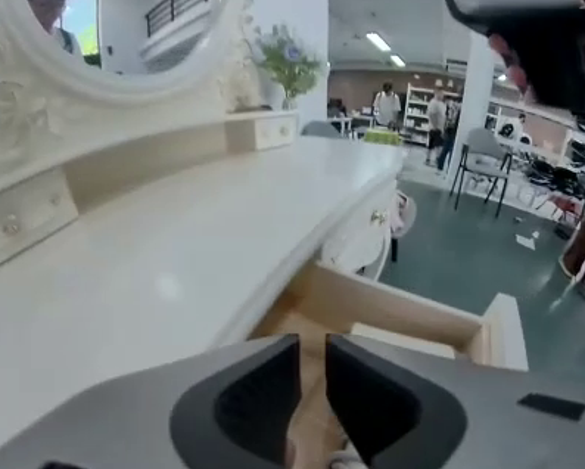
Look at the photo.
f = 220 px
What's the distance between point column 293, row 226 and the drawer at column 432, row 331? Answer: approximately 0.189 m
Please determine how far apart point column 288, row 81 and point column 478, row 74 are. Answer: approximately 2.621 m
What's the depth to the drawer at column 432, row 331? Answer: approximately 0.205 m
